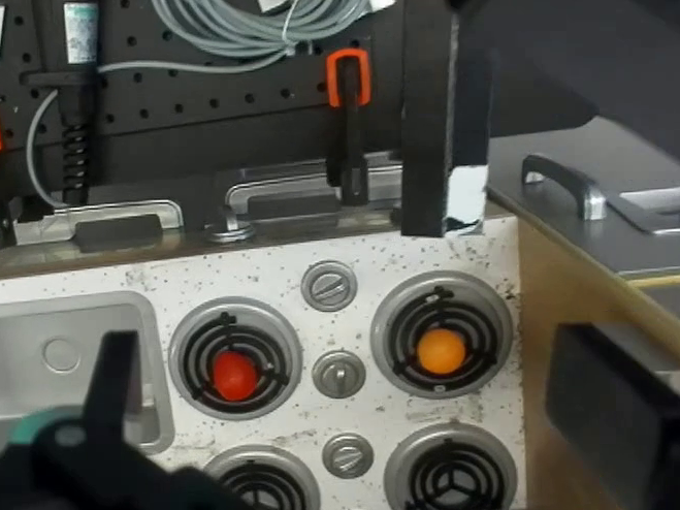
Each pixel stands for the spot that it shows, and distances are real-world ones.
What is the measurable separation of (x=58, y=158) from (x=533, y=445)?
53.0cm

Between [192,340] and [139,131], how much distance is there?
258 mm

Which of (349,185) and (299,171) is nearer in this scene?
(349,185)

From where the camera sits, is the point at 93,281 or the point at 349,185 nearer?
the point at 349,185

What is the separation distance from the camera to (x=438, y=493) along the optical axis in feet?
2.62

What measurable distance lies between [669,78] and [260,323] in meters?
0.53

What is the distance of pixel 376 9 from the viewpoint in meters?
0.49

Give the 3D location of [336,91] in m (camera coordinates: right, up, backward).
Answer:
(-0.003, 0.111, -0.523)

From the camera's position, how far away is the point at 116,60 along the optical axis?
1.680 ft

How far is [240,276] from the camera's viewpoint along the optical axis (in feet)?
2.37

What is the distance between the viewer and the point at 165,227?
0.83 m

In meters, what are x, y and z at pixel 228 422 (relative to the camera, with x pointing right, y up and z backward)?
(-0.115, -0.173, -0.767)

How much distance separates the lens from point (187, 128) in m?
0.54

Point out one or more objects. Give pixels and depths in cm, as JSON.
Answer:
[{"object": "black-coiled burner", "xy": [223, 332], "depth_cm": 72.7}, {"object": "round red ball", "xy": [235, 375], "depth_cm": 70.8}, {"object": "round orange ball", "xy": [442, 349], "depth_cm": 72.5}]

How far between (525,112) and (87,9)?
31.9 cm

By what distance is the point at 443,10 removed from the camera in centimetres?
52.6

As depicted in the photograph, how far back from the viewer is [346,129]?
0.53 m

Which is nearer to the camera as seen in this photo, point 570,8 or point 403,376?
point 570,8
